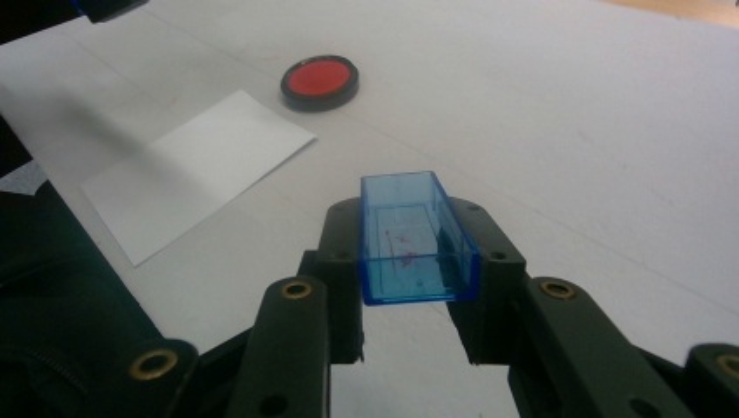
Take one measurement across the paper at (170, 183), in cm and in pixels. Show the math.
Actual size ≈ 14.8 cm
Edges: (108, 225), (273, 115)
Size in pixels = √((273 - 108)² + (225 - 115)²) = 198 px
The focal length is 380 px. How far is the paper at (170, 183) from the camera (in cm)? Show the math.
Distance from the camera = focal length × actual size / size in pixels = 380 × 14.8 / 198 = 28.4 cm
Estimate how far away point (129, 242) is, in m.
0.248
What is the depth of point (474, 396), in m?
0.173
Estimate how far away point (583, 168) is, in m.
0.254
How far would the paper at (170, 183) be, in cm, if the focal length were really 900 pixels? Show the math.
Distance from the camera = focal length × actual size / size in pixels = 900 × 14.8 / 198 = 67.3 cm
